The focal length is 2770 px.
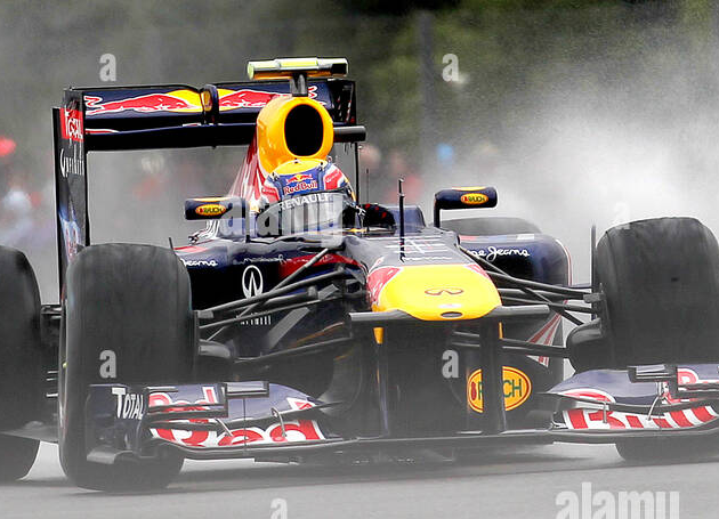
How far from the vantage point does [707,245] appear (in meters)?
11.9

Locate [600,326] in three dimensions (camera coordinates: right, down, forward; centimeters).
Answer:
(103, 29, 1181)

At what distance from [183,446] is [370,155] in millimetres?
10219

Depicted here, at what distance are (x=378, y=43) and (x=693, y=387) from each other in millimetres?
11372

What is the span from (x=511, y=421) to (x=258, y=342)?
1170 millimetres

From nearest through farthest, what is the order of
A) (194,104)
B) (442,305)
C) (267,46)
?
(442,305), (194,104), (267,46)

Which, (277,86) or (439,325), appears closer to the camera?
(439,325)

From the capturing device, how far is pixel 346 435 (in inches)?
448

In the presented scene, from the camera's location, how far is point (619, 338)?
11.7 m

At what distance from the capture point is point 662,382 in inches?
452

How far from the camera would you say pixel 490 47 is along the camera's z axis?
71.6 feet

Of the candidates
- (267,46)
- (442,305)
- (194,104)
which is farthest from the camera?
(267,46)

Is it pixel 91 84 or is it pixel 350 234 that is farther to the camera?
pixel 91 84

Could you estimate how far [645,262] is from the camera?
38.4 feet

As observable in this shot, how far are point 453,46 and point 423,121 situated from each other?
808 millimetres

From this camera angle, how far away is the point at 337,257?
38.7ft

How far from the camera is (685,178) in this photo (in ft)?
70.9

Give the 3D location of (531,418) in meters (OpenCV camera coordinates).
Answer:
(0.72, 0.67, 11.67)

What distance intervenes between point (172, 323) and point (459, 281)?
1.18 m

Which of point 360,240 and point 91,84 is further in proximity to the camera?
point 91,84

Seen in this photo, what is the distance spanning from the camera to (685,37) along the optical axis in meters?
21.5

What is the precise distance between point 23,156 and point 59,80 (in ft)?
2.38

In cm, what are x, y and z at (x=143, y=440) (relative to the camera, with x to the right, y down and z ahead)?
(-87, 73, 1106)
